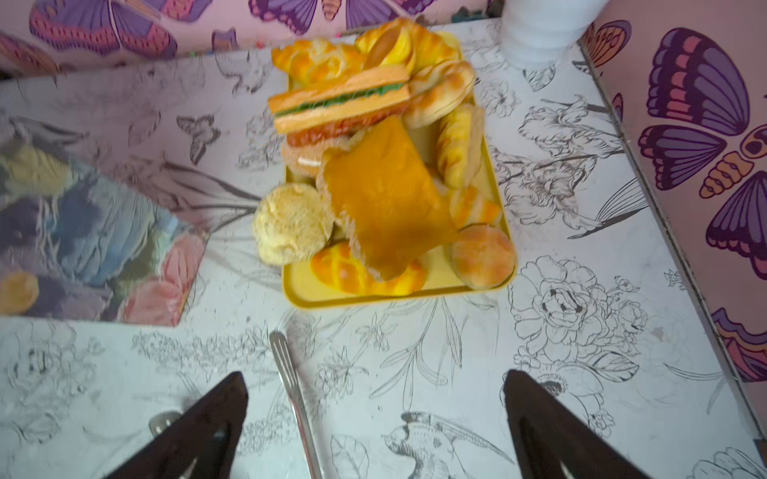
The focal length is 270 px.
[request] Is the pointing axis of your fingers within 2 in of the sandwich seen at column 326, row 110?
[reply] no
[request] How much further along its pointing direction must the tool tip go to reach the level of the sandwich seen at column 326, row 110? Use a full sentence.
[reply] Along where the gripper points, the separation between its tips and the sandwich seen at column 326, row 110 is 7 in.
[request] what sideways move puts the gripper in line with the yellow tray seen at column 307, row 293? Use a full sentence.
[reply] In the left-right direction, the yellow tray is displaced from the claw by 3 in to the left.
[request] Tell me how far into the scene the yellow tray sits, measured from the camera. Use a full sentence.
[reply] Seen from the camera, the yellow tray lies at a depth of 12 in.
